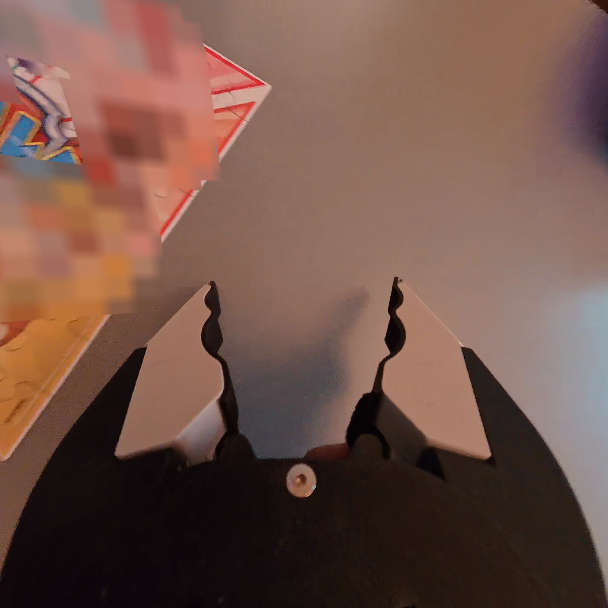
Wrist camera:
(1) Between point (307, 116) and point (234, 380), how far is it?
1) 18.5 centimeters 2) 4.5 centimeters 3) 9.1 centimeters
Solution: 1
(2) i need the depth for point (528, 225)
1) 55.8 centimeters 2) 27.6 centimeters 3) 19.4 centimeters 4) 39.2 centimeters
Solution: 3
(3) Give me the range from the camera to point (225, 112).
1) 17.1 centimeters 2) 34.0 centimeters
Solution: 1
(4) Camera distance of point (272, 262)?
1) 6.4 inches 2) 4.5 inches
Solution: 1
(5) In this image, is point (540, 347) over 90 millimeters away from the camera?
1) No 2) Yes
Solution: 2
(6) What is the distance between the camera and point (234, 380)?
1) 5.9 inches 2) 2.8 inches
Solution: 1
